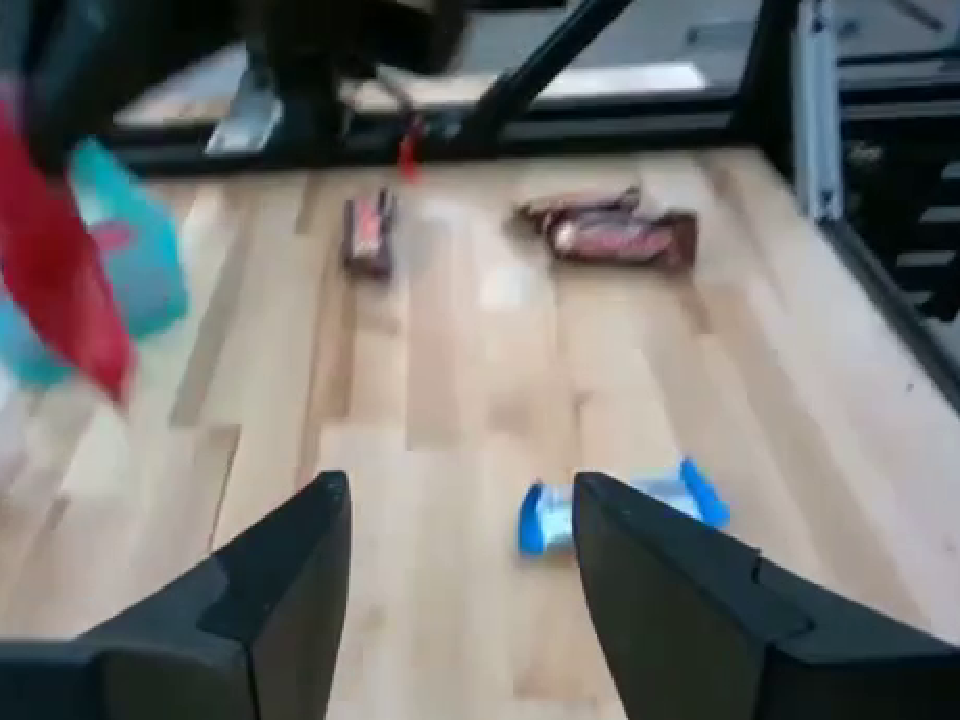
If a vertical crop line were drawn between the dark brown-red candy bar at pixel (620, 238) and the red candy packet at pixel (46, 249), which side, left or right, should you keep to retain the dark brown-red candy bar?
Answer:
right
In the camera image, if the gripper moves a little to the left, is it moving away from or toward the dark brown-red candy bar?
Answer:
away from
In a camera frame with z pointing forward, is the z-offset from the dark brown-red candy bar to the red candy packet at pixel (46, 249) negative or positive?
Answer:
negative
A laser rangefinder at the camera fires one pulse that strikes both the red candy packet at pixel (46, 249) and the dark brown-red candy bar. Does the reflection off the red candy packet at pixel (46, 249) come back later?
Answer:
no
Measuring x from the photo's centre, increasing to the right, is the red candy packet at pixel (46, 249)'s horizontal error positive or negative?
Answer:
negative
